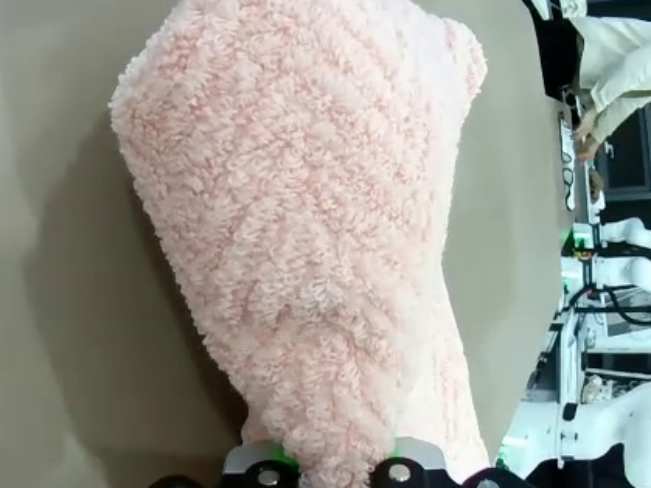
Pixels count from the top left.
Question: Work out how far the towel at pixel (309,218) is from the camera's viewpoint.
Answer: The depth is 11.1 centimetres.

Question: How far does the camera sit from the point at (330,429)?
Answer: It's 11.2 centimetres away.

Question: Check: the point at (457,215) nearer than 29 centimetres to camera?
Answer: no

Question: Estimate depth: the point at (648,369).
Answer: I'd estimate 453.0 centimetres.

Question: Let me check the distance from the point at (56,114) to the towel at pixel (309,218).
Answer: I'd say 8.4 centimetres.

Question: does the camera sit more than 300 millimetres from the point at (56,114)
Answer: no

